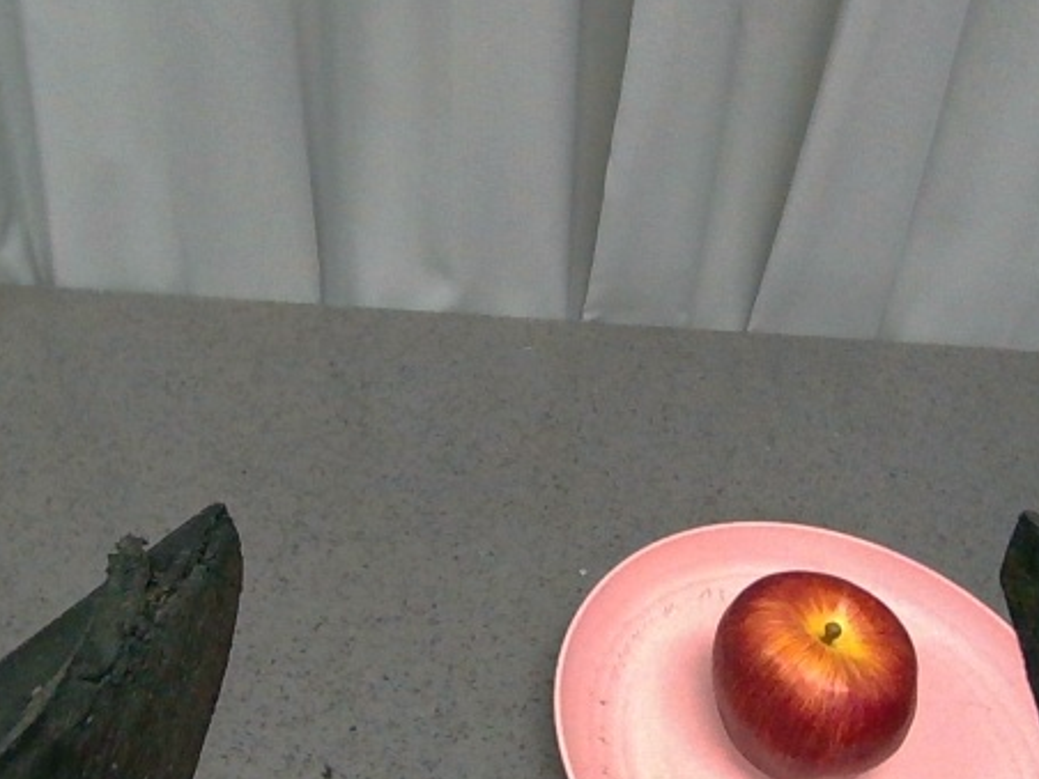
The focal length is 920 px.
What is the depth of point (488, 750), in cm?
38.9
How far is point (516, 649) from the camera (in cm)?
43.5
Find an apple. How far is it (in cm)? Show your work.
Location: (814, 656)
Endpoints: (713, 681), (916, 681)
Span in the image = 916 - 713 = 203 px
Real span ≈ 7.7 cm
Distance from the camera = focal length · real span / span in the image = 920 · 7.7 / 203 = 34.9 cm
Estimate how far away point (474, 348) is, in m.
0.660
